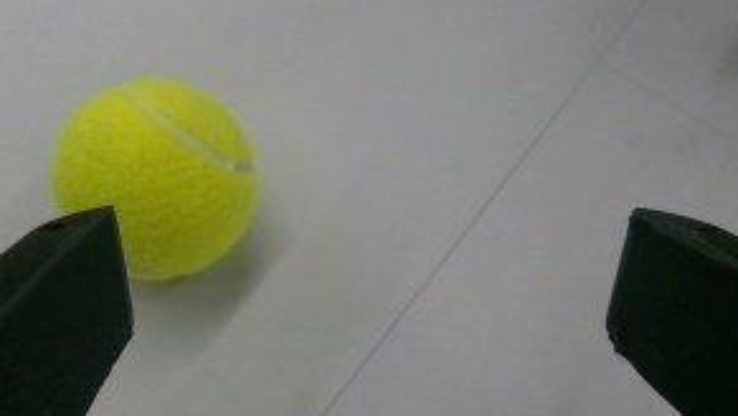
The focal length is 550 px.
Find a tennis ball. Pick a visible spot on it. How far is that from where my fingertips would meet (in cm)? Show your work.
Where the fingertips would meet: pixel (359, 258), depth ≈ 10.8 cm
Tennis ball: pixel (153, 158), depth ≈ 16.0 cm
Forward = object depth − fingertip depth = 16.0 − 10.8 = 5.2 cm
Right of the fingertips ≈ -5.8 cm
Down from the fingertips ≈ -3.1 cm
Straight-line distance = √(forward² + right² + down²) = √(5.2² + (-5.8)² + (-3.1)²) = 8.4 cm
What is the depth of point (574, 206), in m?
0.235
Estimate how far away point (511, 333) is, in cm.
21.1
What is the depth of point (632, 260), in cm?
8.9
